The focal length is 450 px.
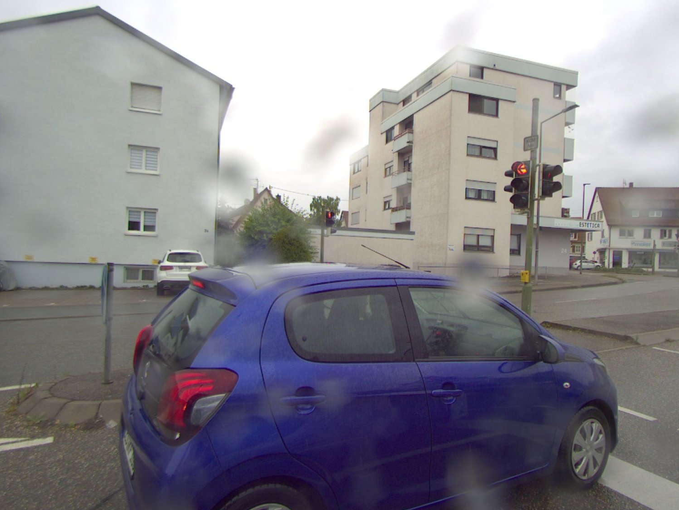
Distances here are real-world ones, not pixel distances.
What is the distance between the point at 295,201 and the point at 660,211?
229 feet

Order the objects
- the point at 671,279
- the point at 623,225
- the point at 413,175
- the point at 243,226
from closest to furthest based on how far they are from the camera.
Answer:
1. the point at 671,279
2. the point at 243,226
3. the point at 413,175
4. the point at 623,225

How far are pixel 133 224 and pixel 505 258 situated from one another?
23438 millimetres

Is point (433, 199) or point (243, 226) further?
point (433, 199)

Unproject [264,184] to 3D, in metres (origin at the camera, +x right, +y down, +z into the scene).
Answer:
(-10.75, -9.70, 63.91)

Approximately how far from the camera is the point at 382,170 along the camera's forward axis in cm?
3885

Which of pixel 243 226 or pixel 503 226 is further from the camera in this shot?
pixel 503 226

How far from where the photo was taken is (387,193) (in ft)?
124

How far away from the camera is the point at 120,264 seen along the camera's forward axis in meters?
19.5

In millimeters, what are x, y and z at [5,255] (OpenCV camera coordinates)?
(-13466, 2, 18002)

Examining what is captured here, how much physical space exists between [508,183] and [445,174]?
22.2 metres

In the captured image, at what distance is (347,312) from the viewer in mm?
3195

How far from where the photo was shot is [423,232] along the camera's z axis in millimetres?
31865

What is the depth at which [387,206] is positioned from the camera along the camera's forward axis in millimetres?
37519

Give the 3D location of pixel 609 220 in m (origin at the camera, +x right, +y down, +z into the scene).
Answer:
(40.64, -4.97, 67.80)

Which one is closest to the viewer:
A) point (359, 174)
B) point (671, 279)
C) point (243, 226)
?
point (671, 279)

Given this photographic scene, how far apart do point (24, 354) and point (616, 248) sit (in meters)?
74.3

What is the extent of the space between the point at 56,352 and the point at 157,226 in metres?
6.45

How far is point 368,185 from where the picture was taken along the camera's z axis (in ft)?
136

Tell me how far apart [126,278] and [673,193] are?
261ft

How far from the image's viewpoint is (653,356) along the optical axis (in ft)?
22.8

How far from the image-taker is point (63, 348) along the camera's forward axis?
18579mm

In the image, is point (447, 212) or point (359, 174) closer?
point (447, 212)
